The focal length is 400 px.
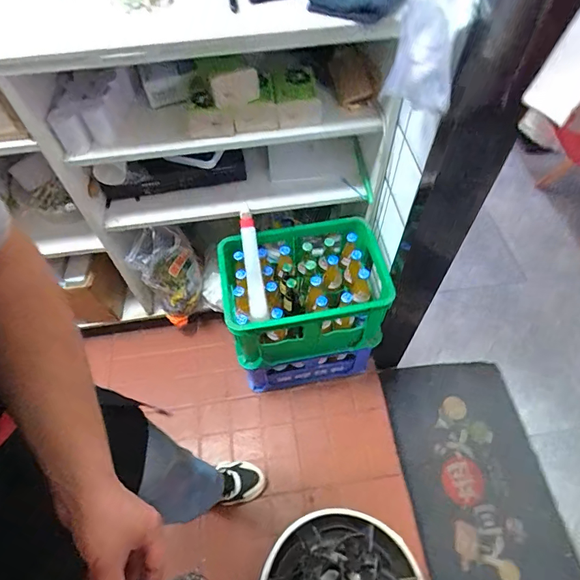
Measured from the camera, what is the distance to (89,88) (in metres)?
0.862

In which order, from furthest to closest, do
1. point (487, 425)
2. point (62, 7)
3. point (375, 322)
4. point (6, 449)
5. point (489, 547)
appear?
point (487, 425)
point (489, 547)
point (375, 322)
point (62, 7)
point (6, 449)

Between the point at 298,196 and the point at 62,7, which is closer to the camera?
the point at 62,7

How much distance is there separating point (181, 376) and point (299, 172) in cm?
77.6

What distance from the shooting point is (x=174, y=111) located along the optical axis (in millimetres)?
883

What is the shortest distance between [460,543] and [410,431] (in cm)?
34.3

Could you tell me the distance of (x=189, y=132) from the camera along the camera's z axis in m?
0.894

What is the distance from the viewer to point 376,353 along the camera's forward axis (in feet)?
4.904

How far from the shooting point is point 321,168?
1127 millimetres

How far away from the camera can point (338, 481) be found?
3.852 feet

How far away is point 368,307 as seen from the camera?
0.958 meters

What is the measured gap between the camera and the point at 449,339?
163.3cm

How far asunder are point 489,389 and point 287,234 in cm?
91.0

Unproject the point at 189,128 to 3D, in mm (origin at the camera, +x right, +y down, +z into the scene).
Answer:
(-222, -359, 889)

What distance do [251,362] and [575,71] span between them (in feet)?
2.969

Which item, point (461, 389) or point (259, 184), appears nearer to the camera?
point (259, 184)

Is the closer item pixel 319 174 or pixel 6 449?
pixel 6 449

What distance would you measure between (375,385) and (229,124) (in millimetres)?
917

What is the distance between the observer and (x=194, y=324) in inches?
58.17

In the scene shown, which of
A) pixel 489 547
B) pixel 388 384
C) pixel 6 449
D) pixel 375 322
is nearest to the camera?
pixel 6 449

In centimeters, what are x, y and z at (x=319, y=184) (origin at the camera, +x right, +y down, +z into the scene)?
(8.2, -30.1, 113.7)

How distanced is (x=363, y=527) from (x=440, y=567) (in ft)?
1.341

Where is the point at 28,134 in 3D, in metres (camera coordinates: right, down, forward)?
(-0.503, -0.299, 0.770)
